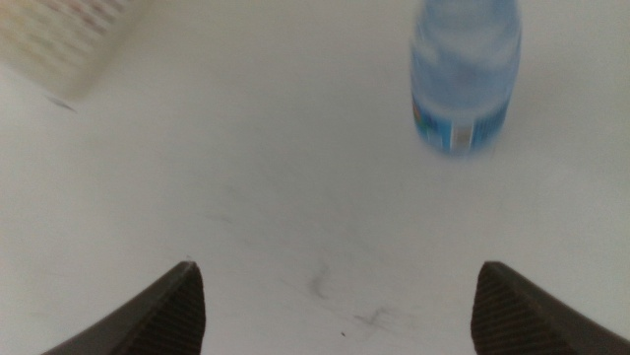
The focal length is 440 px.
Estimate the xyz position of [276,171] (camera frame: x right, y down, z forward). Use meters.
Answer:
(-0.027, -0.007, 0.365)

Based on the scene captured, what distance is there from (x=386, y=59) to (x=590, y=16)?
16.3 cm

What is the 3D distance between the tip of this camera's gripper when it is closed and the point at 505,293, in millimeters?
42

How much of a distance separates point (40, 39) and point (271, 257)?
281 millimetres

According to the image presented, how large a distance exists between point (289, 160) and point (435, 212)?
12.3 cm

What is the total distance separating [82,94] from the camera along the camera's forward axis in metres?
0.445

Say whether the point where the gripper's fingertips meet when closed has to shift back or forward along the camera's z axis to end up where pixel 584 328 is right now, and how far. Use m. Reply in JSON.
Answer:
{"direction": "back", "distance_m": 0.036}

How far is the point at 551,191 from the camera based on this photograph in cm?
31.1

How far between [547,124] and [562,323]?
0.287 m

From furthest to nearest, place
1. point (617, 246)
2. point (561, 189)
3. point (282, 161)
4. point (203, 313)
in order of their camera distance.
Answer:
point (282, 161) > point (561, 189) > point (617, 246) > point (203, 313)

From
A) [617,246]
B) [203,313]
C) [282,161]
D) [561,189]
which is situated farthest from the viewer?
[282,161]

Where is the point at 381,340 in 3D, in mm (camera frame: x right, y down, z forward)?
(49, 108, 299)

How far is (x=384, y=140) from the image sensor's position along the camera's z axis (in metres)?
0.355

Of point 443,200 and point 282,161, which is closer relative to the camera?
point 443,200

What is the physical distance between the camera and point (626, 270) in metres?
0.283

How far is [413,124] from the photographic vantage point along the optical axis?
0.354m

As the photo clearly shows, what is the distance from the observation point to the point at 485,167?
0.328 meters

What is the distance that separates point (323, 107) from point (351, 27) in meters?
0.085

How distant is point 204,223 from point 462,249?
199 mm

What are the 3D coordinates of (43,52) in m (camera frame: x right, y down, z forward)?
(-0.238, -0.114, 0.401)

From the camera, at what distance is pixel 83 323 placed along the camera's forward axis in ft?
1.163

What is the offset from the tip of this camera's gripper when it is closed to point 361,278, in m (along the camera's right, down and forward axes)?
(0.030, 0.038, 0.198)

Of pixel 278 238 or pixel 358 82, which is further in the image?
pixel 358 82

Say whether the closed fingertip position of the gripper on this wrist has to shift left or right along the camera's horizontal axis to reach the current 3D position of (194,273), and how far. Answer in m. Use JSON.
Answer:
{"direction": "left", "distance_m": 0.036}

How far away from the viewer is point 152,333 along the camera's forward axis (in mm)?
87

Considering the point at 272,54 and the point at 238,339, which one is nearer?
the point at 238,339

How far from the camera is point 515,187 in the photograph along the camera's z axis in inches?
12.51
